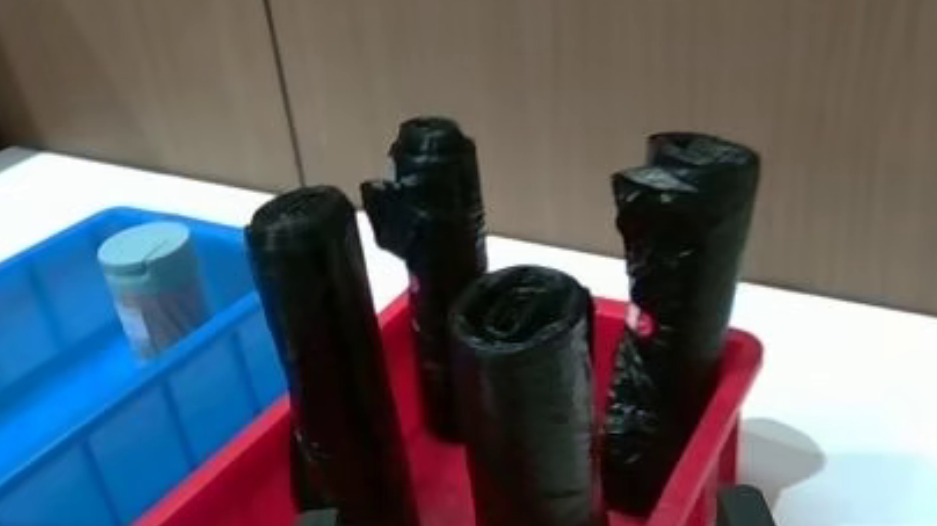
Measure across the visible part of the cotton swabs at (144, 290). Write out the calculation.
Actual size ≈ 4.6 cm
Edges: (114, 301), (198, 273)
Apparent size = √((198 - 114)² + (301 - 273)²) = 89 px
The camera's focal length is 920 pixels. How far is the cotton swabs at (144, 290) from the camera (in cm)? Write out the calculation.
Depth = focal length · actual size / apparent size = 920 · 4.6 / 89 = 47.6 cm
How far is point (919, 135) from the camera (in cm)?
49.5
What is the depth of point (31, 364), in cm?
53.8
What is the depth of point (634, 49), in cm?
55.3
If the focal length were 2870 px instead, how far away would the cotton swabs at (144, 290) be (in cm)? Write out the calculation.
Depth = focal length · actual size / apparent size = 2870 · 4.6 / 89 = 148.3 cm
